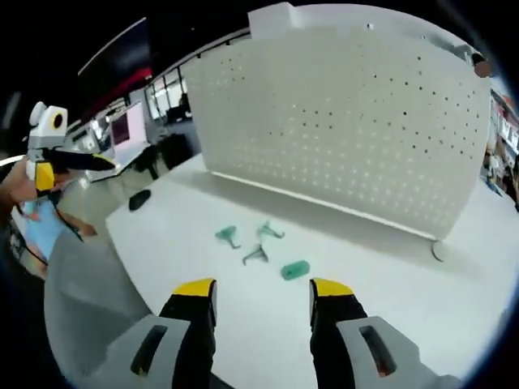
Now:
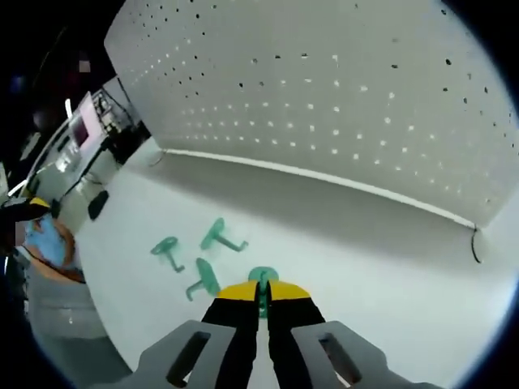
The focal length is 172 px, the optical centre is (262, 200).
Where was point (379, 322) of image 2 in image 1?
[363, 280]
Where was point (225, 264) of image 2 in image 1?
[271, 245]
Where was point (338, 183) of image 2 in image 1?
[338, 208]
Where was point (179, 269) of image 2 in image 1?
[236, 247]
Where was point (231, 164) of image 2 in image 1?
[271, 190]
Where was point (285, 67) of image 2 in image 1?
[319, 141]
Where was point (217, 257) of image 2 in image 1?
[265, 240]
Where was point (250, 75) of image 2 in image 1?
[300, 141]
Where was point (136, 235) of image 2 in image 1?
[192, 225]
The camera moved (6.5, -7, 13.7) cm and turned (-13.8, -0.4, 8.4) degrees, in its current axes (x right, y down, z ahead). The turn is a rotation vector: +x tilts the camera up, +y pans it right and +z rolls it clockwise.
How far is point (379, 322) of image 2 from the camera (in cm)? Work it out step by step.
Match in image 1: (363, 280)
Lens distortion: too large to triangulate
Estimated depth ≈ 10.3 cm
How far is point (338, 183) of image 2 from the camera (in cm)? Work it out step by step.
Match in image 1: (338, 208)
Lens distortion: too large to triangulate
Estimated depth ≈ 20.8 cm
